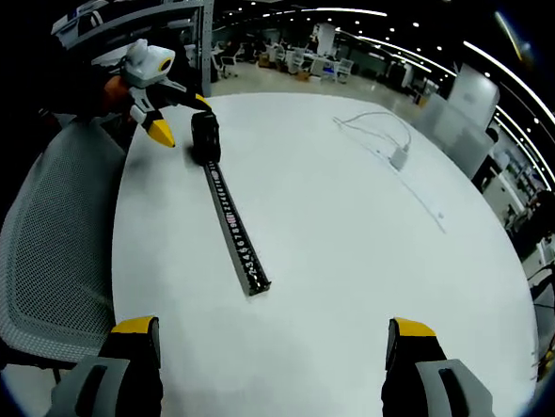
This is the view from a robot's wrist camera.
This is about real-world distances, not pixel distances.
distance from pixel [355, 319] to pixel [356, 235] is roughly 4.7 in
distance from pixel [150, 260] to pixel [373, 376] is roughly 12.0 in
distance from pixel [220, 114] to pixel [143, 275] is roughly 16.8 in
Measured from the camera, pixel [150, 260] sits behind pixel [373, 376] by 2.5 in.
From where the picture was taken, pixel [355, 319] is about 7.5 in away.
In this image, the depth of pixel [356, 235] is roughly 10.5 in.
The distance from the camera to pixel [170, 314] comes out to 6.7 in.
